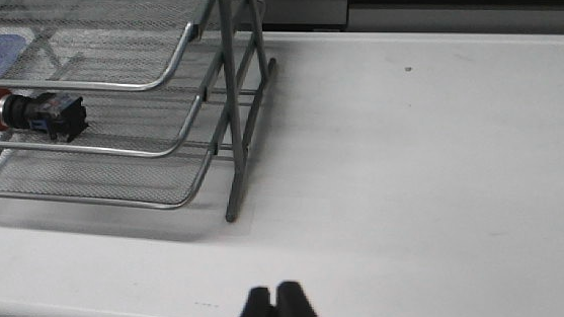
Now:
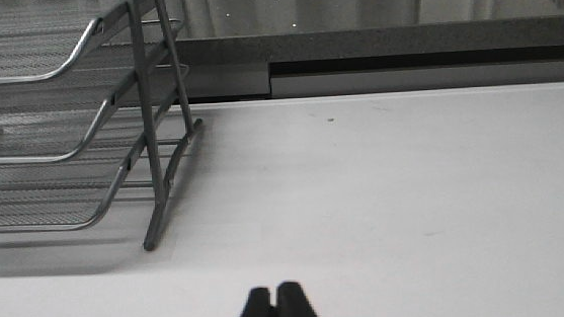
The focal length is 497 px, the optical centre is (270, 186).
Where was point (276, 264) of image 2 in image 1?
[344, 252]
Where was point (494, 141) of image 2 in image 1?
out of view
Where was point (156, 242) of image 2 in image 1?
[236, 213]
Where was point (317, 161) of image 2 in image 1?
[390, 126]
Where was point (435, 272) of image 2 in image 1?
[494, 280]
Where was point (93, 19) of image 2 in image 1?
[189, 23]
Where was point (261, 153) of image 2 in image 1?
[334, 109]
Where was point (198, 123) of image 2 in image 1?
[273, 64]
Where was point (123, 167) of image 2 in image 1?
[209, 153]
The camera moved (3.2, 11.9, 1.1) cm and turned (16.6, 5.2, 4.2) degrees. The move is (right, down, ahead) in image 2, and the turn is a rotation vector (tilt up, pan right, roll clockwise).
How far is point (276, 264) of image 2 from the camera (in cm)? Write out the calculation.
In image 1: (344, 252)
Lens distortion: small
With the camera's turn undone = (344, 252) rotated by (-16.6, -5.2, -4.2) degrees = (313, 403)
Shift in y = 403 - 264 = 139 px
Pixels from centre = 403 - 186 = 217 px
Depth = (focal length * move down - pixels from centre * move ahead) / shift = (497 * 11.9 - 217 * 1.1) / 139 = (5914.3 - 238.7) / 139 = 5675.6 / 139 = 40.8 cm
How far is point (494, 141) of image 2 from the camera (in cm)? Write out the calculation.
In image 1: out of view, so can't triangulate
Depth: about 57.3 cm
